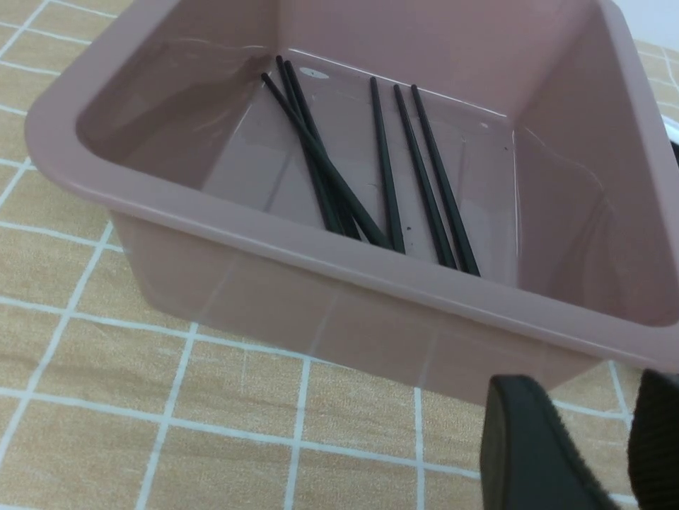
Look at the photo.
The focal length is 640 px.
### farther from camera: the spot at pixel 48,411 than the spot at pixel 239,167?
no

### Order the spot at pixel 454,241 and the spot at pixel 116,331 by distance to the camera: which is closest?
the spot at pixel 116,331

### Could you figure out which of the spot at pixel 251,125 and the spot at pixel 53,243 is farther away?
the spot at pixel 251,125

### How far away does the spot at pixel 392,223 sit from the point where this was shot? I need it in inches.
12.9 inches

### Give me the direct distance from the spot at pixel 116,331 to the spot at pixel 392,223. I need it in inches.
5.8 inches

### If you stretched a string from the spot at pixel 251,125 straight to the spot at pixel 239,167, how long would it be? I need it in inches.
1.6 inches

